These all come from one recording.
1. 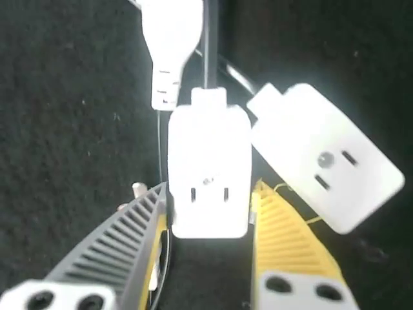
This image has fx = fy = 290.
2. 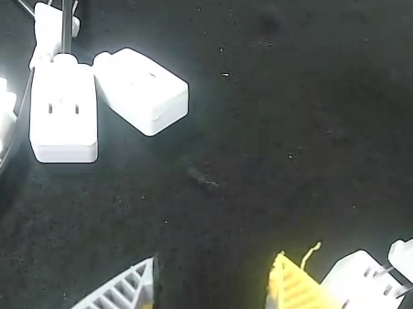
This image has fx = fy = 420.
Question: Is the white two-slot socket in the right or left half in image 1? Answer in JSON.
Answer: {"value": "right"}

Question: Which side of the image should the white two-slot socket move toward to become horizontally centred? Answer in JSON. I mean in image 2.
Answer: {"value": "right"}

